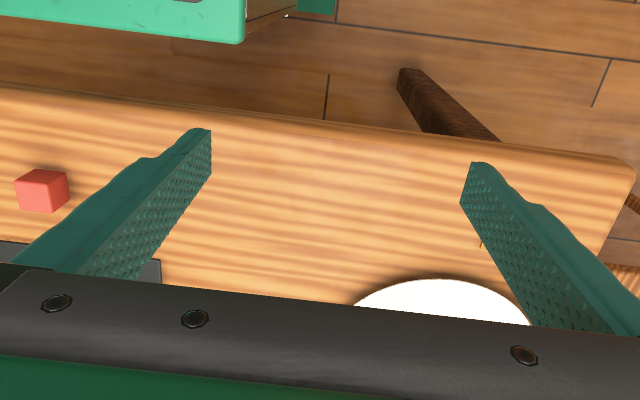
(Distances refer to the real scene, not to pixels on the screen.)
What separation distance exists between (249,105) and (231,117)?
0.783 m

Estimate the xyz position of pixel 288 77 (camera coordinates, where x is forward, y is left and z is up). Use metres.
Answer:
(1.118, 0.086, 0.335)

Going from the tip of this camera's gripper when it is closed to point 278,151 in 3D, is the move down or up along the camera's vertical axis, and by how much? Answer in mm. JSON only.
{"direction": "up", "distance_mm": 32}

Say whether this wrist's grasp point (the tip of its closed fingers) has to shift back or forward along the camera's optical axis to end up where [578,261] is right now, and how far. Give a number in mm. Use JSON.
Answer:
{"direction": "back", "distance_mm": 83}

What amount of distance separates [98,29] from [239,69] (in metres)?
0.381

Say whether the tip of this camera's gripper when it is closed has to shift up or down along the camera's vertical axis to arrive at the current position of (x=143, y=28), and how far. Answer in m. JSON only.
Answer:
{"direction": "up", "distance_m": 0.130}

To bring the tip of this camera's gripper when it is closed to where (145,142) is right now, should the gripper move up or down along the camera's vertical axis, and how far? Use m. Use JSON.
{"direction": "up", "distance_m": 0.041}

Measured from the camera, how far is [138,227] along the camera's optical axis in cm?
12.8

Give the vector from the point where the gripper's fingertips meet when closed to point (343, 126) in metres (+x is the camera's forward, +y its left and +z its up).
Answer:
(0.208, -0.014, 0.058)

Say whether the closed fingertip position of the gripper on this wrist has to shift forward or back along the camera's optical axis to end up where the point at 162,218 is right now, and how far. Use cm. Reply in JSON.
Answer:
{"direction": "back", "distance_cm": 5.9}

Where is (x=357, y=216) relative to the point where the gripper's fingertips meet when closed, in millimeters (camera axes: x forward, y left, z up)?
(230, -31, -34)

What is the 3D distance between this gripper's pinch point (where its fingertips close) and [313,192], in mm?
220

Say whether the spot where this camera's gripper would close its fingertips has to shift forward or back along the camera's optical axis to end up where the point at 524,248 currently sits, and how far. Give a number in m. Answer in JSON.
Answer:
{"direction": "back", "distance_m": 0.065}

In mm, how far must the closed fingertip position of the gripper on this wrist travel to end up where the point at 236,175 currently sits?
235

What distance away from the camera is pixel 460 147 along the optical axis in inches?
15.98

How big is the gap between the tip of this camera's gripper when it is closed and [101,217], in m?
0.118

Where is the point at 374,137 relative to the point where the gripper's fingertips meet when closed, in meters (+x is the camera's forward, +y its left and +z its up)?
(0.197, -0.044, 0.045)

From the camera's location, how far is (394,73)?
110.1 cm

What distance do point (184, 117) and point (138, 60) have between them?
854mm

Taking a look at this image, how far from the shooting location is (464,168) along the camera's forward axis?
0.408m
